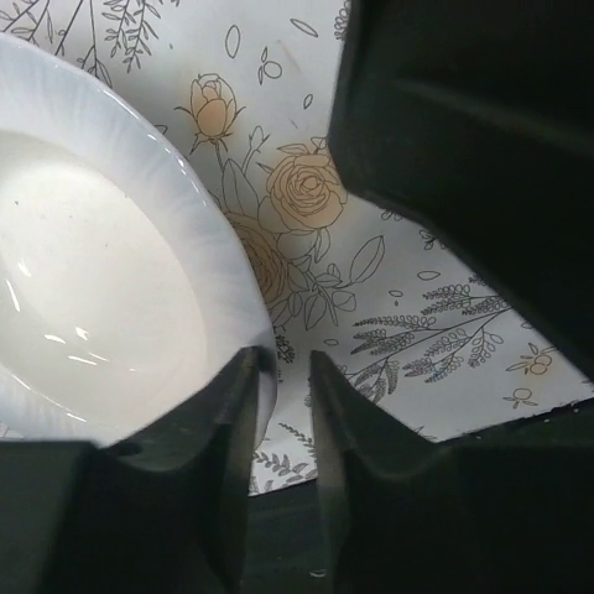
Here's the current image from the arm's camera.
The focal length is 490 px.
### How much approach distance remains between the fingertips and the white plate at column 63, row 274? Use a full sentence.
The forward offset of the white plate at column 63, row 274 from the gripper's fingertips along the approach axis is 0.056 metres.

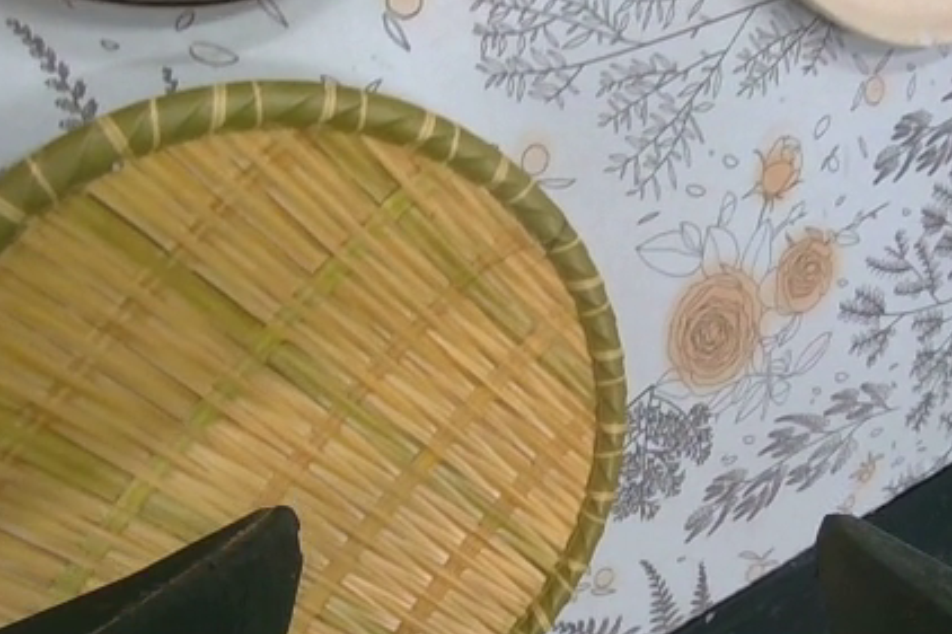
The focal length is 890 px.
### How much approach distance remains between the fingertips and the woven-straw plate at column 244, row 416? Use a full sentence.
The forward offset of the woven-straw plate at column 244, row 416 from the gripper's fingertips along the approach axis is 0.053 metres.

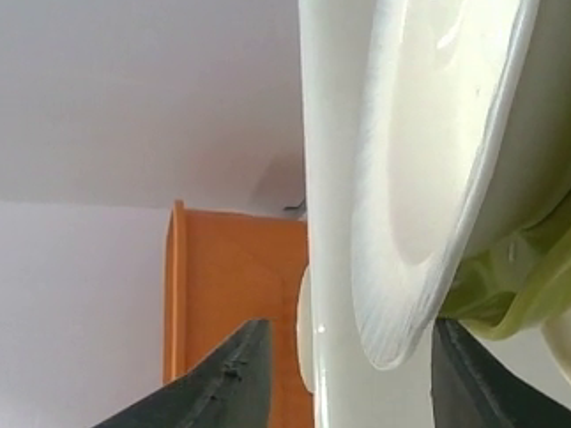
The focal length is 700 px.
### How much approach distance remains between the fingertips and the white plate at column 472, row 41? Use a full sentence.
The forward offset of the white plate at column 472, row 41 from the gripper's fingertips along the approach axis is 0.138 metres.

